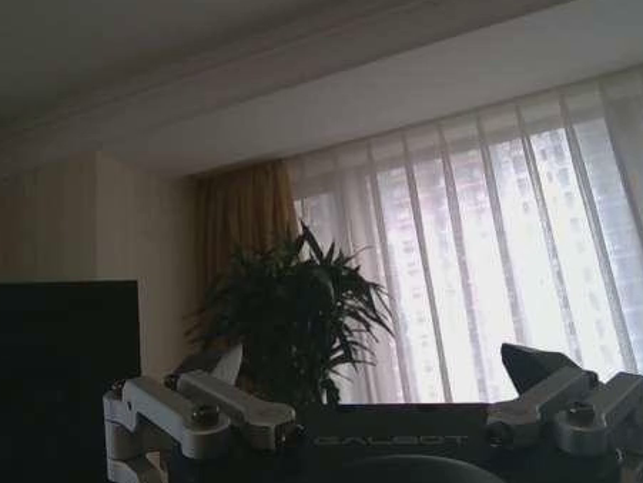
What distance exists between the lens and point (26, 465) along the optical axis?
1.837m

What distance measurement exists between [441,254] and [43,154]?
184.6 centimetres

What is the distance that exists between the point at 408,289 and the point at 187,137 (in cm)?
122.5

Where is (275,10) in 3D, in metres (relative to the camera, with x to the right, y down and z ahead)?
(-0.163, -0.835, 2.012)

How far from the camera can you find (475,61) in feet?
6.844

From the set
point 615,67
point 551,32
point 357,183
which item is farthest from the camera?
point 357,183

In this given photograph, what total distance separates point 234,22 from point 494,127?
1.332 metres

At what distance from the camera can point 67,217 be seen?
239.8cm

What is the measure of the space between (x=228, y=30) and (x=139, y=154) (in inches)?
29.38

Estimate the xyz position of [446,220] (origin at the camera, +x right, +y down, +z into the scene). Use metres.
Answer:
(0.602, -0.103, 2.669)

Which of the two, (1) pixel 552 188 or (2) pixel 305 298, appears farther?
(1) pixel 552 188

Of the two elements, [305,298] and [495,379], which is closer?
[305,298]

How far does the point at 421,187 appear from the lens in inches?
108.29

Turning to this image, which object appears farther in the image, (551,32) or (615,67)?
(615,67)

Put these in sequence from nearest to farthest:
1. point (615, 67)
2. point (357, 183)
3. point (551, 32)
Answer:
point (551, 32) → point (615, 67) → point (357, 183)

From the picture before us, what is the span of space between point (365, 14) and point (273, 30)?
36.0cm

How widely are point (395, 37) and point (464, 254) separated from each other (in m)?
1.098

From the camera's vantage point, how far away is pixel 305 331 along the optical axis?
6.484 ft

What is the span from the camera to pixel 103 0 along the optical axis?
1851 mm

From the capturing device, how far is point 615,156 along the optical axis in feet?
8.001

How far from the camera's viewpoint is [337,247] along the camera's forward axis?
9.358 ft

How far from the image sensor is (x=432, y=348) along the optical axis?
2590 millimetres

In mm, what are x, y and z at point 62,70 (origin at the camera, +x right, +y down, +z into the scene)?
(-1016, -672, 2218)
